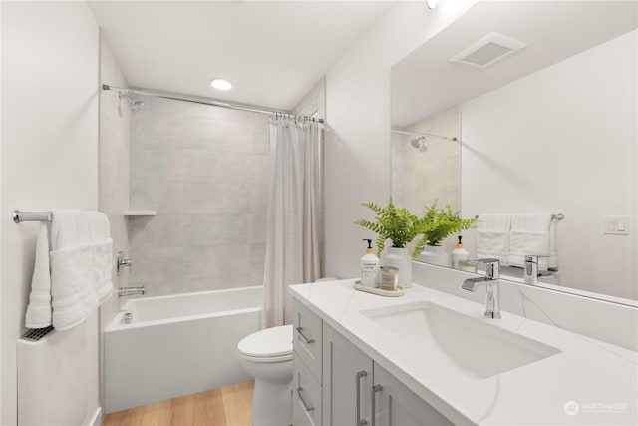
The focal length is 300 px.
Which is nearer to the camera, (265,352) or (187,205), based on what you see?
(265,352)

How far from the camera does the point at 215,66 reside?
90.0 inches

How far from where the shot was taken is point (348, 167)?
6.88 ft

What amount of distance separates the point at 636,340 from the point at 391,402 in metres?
0.63

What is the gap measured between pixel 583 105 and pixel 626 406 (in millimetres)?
768

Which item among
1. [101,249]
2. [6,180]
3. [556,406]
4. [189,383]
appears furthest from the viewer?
[189,383]

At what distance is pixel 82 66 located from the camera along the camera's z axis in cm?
157

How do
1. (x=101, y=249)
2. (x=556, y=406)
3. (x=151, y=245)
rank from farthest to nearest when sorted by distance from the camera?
(x=151, y=245) > (x=101, y=249) > (x=556, y=406)

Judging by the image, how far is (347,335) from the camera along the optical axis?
865mm

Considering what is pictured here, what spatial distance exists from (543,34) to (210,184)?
8.71 feet

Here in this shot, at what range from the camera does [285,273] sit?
2248 mm

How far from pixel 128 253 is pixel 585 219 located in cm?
299

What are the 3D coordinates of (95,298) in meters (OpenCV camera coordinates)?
(-0.97, 0.37, 1.28)

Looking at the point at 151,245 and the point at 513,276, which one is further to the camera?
the point at 151,245

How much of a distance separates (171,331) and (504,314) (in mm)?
1980

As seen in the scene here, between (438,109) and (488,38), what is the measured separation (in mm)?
321

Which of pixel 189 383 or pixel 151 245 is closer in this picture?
pixel 189 383

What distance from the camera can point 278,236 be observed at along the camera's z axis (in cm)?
223

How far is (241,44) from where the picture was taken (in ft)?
6.55

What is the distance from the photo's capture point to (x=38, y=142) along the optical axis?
3.70 ft

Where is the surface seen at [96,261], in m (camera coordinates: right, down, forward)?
(-1.02, 0.22, 1.36)

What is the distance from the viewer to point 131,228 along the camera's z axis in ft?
8.64

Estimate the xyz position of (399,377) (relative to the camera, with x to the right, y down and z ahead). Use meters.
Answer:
(0.18, 0.36, 0.65)
